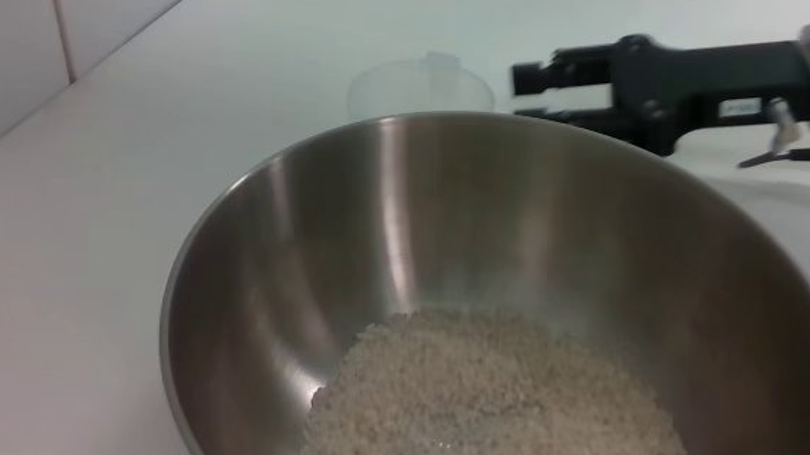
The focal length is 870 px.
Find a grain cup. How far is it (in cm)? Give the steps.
Location: (421, 88)
Endpoints: (349, 90), (481, 80)
Span in pixels = √((481 - 349)² + (90 - 80)²) = 132 px
Real span ≈ 8.7 cm
Depth = focal length × real span / span in pixels = 870 × 8.7 / 132 = 57.3 cm
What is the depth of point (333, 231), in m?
0.38
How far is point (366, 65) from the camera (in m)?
0.59
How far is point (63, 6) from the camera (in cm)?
54.5
